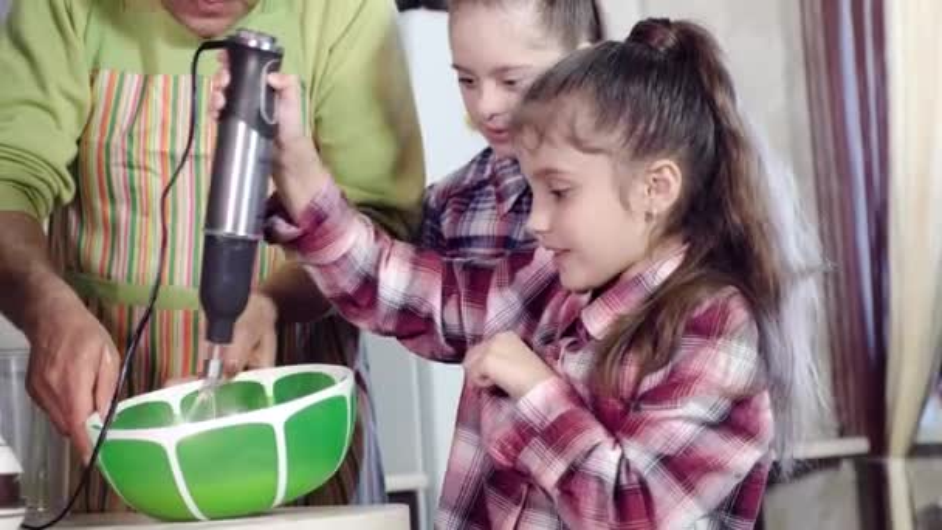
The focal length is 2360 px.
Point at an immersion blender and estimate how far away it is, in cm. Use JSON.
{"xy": [237, 188], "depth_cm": 225.6}
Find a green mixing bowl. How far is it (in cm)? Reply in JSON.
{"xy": [231, 442], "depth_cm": 217.9}
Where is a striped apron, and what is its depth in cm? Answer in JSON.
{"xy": [130, 256], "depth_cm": 255.3}
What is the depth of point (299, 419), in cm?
221.2
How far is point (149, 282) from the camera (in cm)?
255.7
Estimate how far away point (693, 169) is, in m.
2.413
